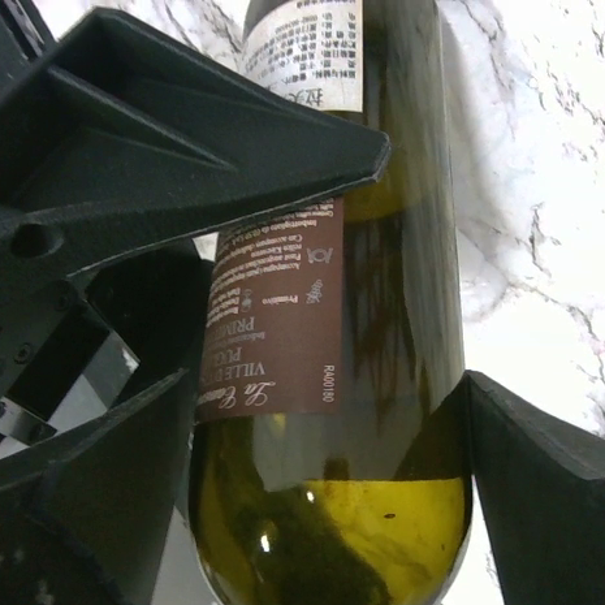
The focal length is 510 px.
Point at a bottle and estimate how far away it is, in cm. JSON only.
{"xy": [332, 482], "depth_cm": 10.3}
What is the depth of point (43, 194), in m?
0.112
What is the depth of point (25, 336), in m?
0.141
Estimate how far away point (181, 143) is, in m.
0.115
